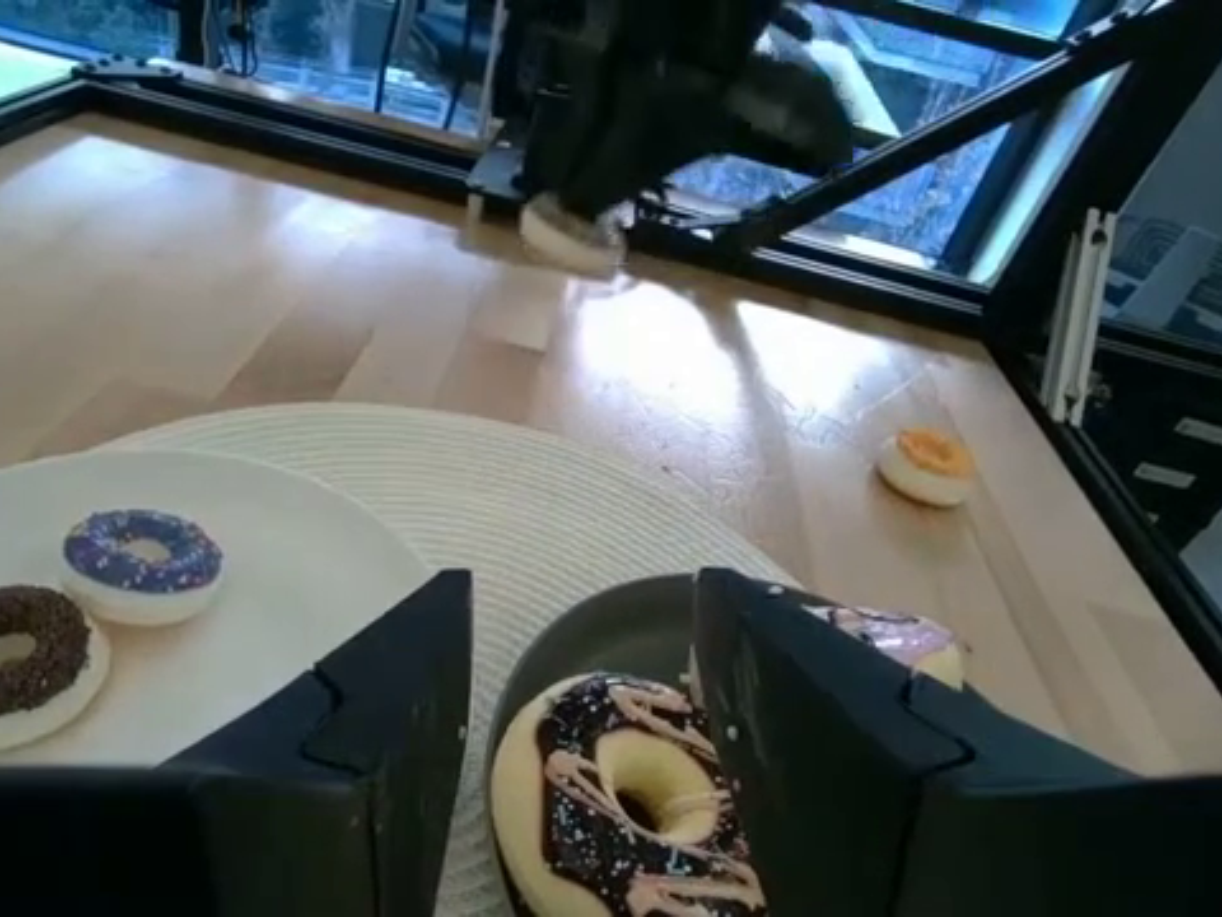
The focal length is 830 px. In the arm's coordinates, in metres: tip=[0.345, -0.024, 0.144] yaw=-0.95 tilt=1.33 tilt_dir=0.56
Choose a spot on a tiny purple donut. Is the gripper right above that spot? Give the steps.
Tiny purple donut: at (143, 559)
Spot straight below the gripper: below the picture
Gap right in the picture ≈ -0.102 m
Gap up in the picture ≈ 0.116 m
Picture right, in the arm's axes = (cos(yaw), sin(yaw)) = (cos(-0.95), sin(-0.95)) = (0.582, -0.813)
Picture up, in the arm's axes = (-sin(yaw), cos(yaw)) = (0.813, 0.582)
Move = gap right * picture right + gap up * picture up = -0.102 * (0.582, -0.813) + 0.116 * (0.813, 0.582) = (0.035, 0.150) m
Goal = tip + move = (0.345, -0.024) + (0.035, 0.150) = (0.380, 0.126) m
Length of the move = sqrt(0.035^2 + 0.150^2) = 0.154 m
Lined up (within 0.02 m)? 0.154 >= 0.02, so no
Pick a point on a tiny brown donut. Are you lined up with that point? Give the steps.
Tiny brown donut: at (6, 653)
Spot straight below the gripper: below the picture
Gap right in the picture ≈ -0.124 m
Gap up in the picture ≈ 0.075 m
Picture right, in the arm's axes = (cos(yaw), sin(yaw)) = (cos(-0.95), sin(-0.95)) = (0.582, -0.813)
Picture up, in the arm's axes = (-sin(yaw), cos(yaw)) = (0.813, 0.582)
Move = gap right * picture right + gap up * picture up = -0.124 * (0.582, -0.813) + 0.075 * (0.813, 0.582) = (-0.011, 0.144) m
Goal = tip + move = (0.345, -0.024) + (-0.011, 0.144) = (0.334, 0.120) m
Length of the move = sqrt((-0.011)^2 + 0.144^2) = 0.144 m
Lined up (within 0.02 m)? 0.144 >= 0.02, so no
